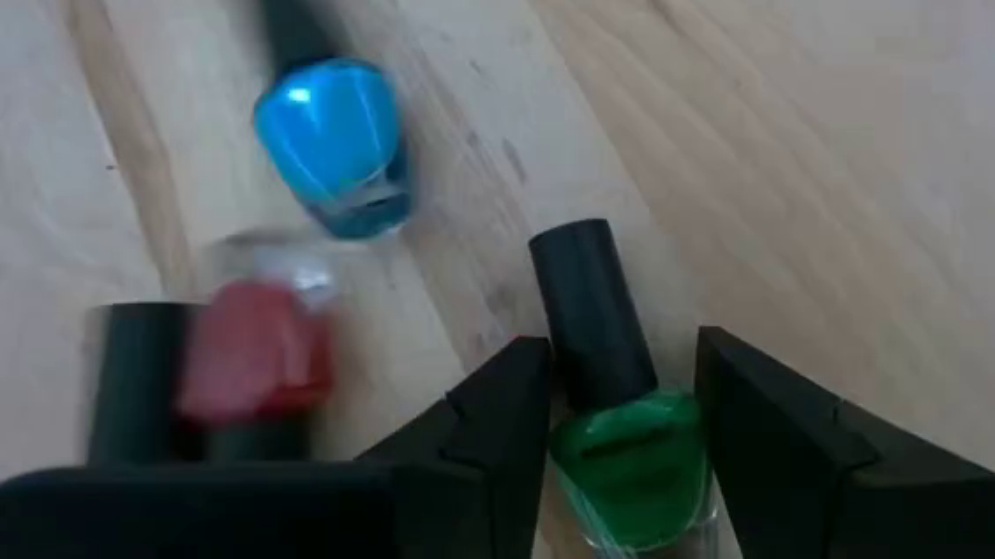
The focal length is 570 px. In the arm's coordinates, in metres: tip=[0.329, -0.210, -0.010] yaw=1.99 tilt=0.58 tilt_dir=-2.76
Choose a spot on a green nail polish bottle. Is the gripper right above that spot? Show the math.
Green nail polish bottle: pixel (616, 452)
Spot straight below the gripper: (622, 347)
Error right in the image ~ -0.003 m
Error up in the image ~ -0.018 m
Image right, in the arm's axes = (cos(yaw), sin(yaw)) = (cos(1.99), sin(1.99)) = (-0.407, 0.913)
Image up, in the arm's axes = (-sin(yaw), cos(yaw)) = (-0.913, -0.407)
Move = error right * image right + error up * image up = -0.003 * (-0.407, 0.913) + (-0.018) * (-0.913, -0.407) = (0.018, 0.005) m
New position = tip + move = (0.329, -0.210) + (0.018, 0.005) = (0.347, -0.205) m
Length of the move = sqrt(0.018**2 + 0.005**2) = 0.019 m
Lined up (within 0.02 m)? 0.019 < 0.02, so yes
